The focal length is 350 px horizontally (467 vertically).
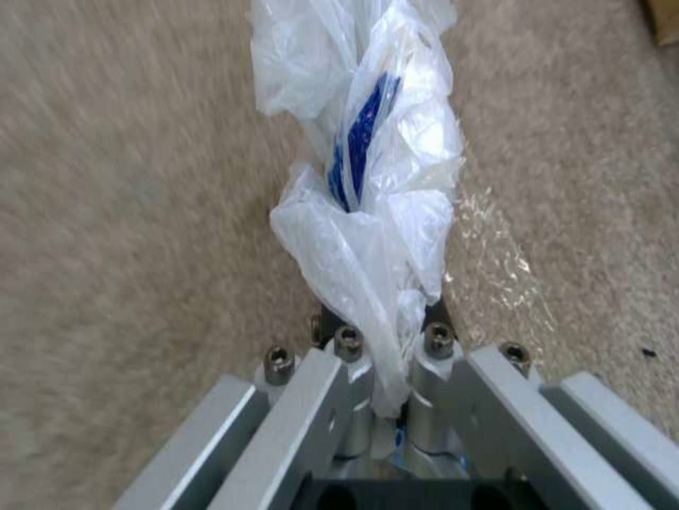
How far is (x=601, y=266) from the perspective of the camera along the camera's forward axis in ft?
0.508

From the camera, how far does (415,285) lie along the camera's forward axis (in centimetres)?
10.0

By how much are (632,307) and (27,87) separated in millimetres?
252

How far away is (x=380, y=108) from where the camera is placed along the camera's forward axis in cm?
10.5

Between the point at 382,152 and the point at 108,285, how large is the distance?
3.78 inches

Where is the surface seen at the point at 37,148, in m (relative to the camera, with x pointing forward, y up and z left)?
(0.118, 0.027, 0.105)

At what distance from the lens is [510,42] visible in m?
0.169

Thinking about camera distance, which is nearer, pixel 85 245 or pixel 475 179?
pixel 85 245

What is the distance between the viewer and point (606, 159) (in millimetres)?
167

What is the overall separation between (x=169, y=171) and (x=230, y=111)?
29 millimetres

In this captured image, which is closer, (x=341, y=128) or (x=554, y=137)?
(x=341, y=128)

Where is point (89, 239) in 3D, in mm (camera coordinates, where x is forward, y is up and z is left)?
(116, 3, 85)

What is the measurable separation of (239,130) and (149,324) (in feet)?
0.203

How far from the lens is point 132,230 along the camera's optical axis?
119 millimetres

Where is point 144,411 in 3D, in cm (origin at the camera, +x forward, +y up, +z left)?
(11.0, -3.8, 6.3)

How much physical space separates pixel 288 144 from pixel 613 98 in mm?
167

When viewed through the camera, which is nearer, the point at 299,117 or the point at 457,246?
the point at 299,117

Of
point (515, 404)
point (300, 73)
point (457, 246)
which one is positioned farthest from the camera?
point (457, 246)

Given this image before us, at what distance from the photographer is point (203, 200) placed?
0.413 ft

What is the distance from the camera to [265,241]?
0.128 meters

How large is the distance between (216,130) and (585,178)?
167 mm

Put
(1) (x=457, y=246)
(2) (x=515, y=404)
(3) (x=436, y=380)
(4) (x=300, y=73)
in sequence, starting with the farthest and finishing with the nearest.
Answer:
1. (1) (x=457, y=246)
2. (4) (x=300, y=73)
3. (3) (x=436, y=380)
4. (2) (x=515, y=404)

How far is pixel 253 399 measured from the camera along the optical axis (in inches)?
2.92
